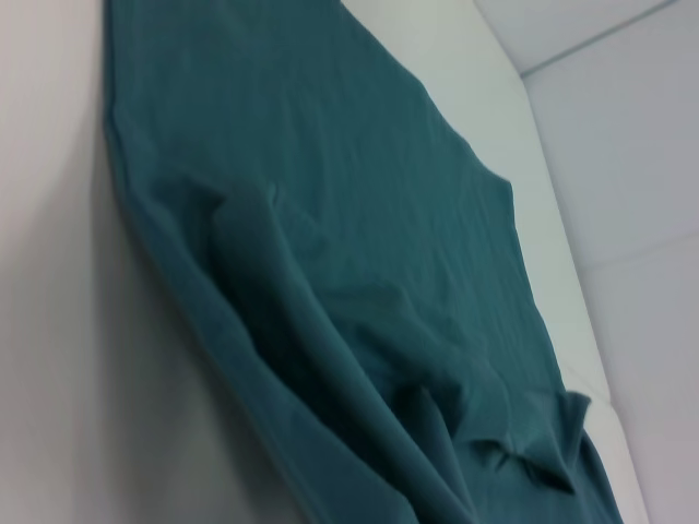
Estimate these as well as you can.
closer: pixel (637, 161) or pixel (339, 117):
pixel (339, 117)
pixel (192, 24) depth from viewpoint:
0.319 meters
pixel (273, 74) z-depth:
0.371 meters
